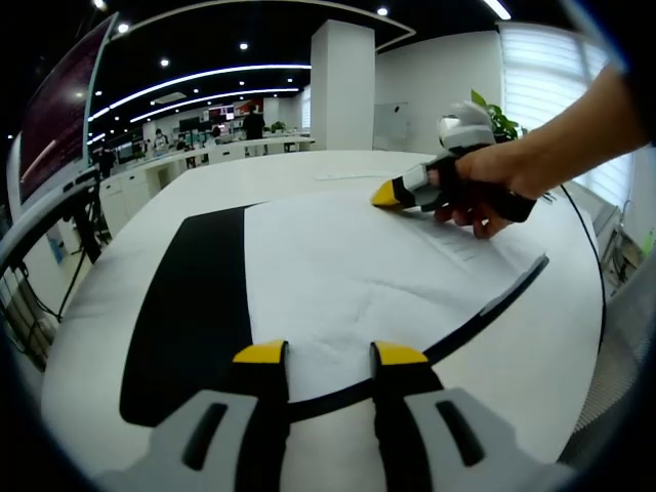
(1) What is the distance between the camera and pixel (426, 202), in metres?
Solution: 0.232 m
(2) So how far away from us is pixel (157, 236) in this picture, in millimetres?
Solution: 249 mm
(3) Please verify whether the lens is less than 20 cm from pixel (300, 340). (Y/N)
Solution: Y
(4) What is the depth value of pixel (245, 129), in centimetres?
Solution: 362.0 cm
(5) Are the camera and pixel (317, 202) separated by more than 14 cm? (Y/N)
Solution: Y
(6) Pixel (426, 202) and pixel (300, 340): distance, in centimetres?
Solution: 20.3 cm
